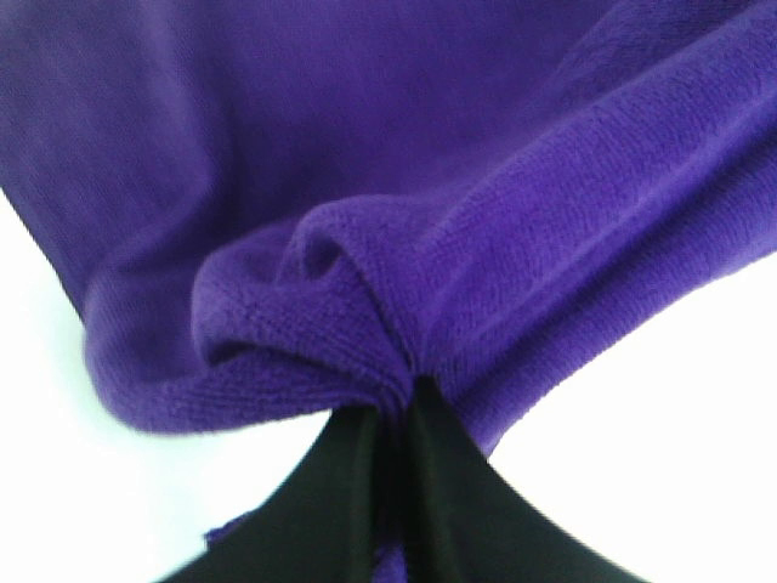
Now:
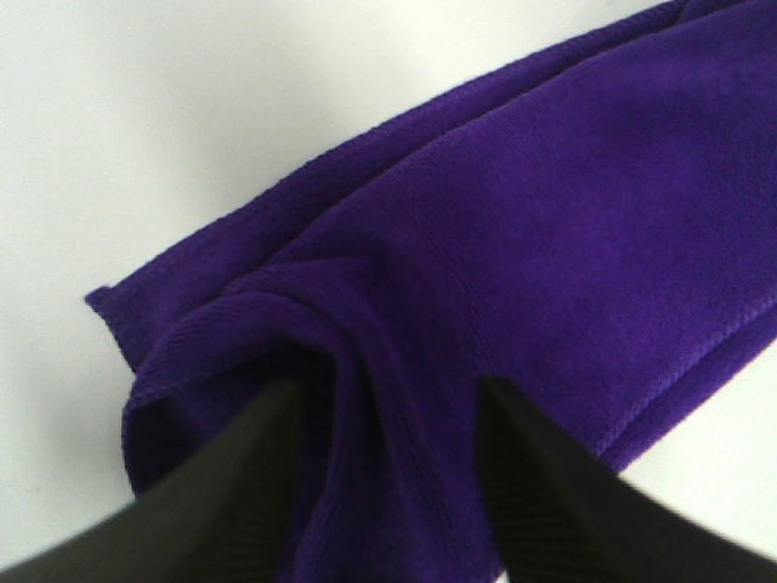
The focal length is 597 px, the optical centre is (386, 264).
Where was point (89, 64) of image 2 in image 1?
out of view
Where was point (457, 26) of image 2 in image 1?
out of view
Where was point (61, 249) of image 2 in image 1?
out of view
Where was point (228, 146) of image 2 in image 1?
out of view
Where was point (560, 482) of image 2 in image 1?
on the gripper
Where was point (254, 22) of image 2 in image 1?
out of view
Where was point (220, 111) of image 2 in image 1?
out of view
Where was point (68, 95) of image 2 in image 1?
out of view
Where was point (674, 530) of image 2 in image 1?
on the gripper
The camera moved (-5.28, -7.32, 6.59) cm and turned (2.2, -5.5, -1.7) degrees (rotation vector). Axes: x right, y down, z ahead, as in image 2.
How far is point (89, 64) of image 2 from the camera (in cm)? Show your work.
In image 1: out of view, so can't triangulate
Estimated depth ~ 17.9 cm
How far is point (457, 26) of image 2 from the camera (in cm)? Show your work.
In image 1: out of view, so can't triangulate
Estimated depth ~ 19.4 cm
